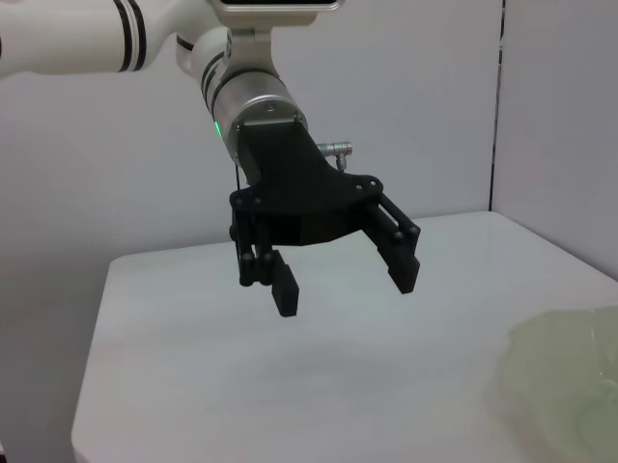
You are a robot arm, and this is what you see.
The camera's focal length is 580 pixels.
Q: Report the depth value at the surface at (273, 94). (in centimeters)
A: 39.8
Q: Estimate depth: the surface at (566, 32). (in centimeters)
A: 73.0
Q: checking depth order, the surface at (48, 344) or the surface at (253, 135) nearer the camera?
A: surface at (253, 135)
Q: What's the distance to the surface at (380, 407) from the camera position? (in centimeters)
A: 49.3
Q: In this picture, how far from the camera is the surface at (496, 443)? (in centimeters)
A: 44.8
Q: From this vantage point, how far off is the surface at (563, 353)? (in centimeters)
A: 50.0
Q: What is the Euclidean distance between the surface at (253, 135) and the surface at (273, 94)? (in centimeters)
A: 3.6
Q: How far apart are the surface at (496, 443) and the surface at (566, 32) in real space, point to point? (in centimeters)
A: 52.5
